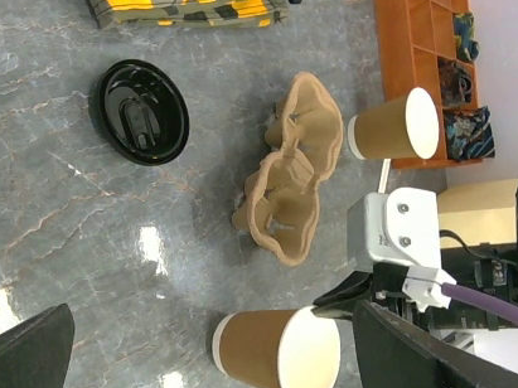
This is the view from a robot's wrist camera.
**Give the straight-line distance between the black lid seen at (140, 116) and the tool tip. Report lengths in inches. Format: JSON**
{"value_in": 12.4}

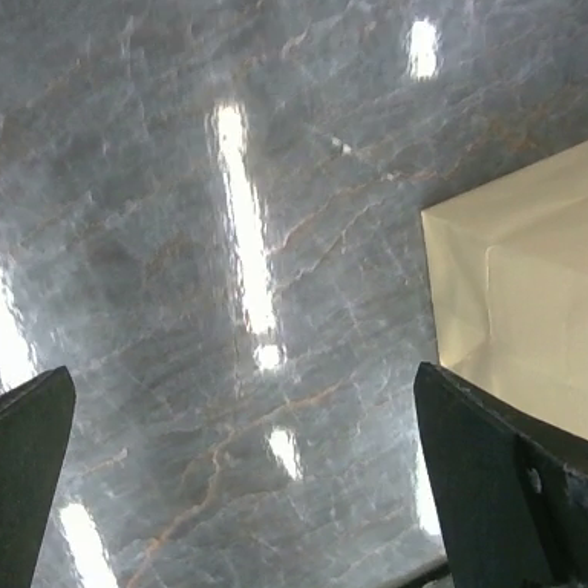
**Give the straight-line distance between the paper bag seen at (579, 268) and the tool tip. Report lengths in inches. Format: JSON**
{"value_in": 6.4}

